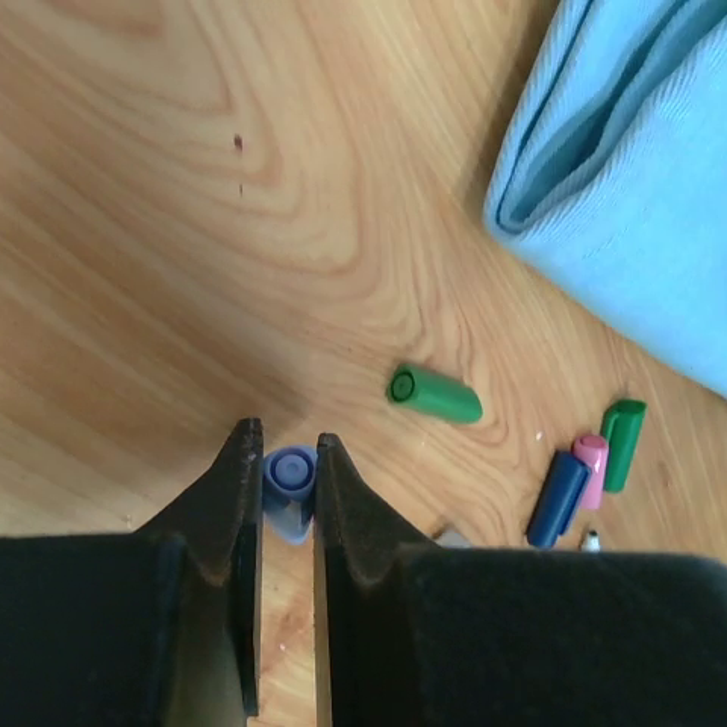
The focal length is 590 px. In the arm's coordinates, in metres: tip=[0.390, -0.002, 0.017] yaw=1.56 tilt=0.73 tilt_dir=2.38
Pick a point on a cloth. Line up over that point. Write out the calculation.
Cloth: at (629, 185)
Where the gripper would land: (275, 429)
Offset right in the image ≈ 0.078 m
Offset up in the image ≈ 0.063 m
Image right, in the arm's axes = (cos(yaw), sin(yaw)) = (cos(1.56), sin(1.56)) = (0.011, 1.000)
Image up, in the arm's axes = (-sin(yaw), cos(yaw)) = (-1.000, 0.011)
Move = offset right * image right + offset up * image up = 0.078 * (0.011, 1.000) + 0.063 * (-1.000, 0.011) = (-0.062, 0.079) m
Goal = tip + move = (0.390, -0.002) + (-0.062, 0.079) = (0.328, 0.077) m
Distance to move = sqrt((-0.062)^2 + 0.079^2) = 0.100 m
Lined up before moving (within 0.02 m)? 0.100 >= 0.02, so no
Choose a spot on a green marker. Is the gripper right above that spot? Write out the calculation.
Green marker: at (421, 390)
Where the gripper would land: (275, 429)
Offset right in the image ≈ 0.042 m
Offset up in the image ≈ 0.005 m
Image right, in the arm's axes = (cos(yaw), sin(yaw)) = (cos(1.56), sin(1.56)) = (0.011, 1.000)
Image up, in the arm's axes = (-sin(yaw), cos(yaw)) = (-1.000, 0.011)
Move = offset right * image right + offset up * image up = 0.042 * (0.011, 1.000) + 0.005 * (-1.000, 0.011) = (-0.005, 0.042) m
Goal = tip + move = (0.390, -0.002) + (-0.005, 0.042) = (0.385, 0.040) m
Distance to move = sqrt((-0.005)^2 + 0.042^2) = 0.042 m
Lined up (within 0.02 m)? 0.042 >= 0.02, so no
